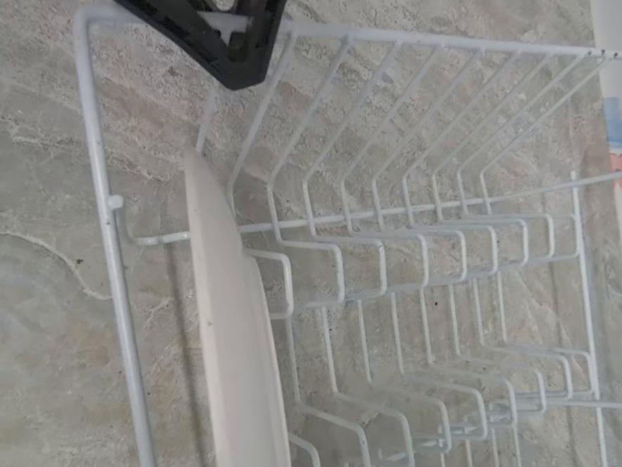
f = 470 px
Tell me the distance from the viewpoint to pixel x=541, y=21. 46.9 centimeters
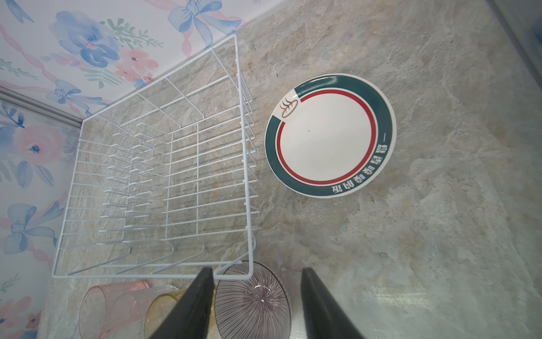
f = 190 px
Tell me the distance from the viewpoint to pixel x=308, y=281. 8.2 centimeters
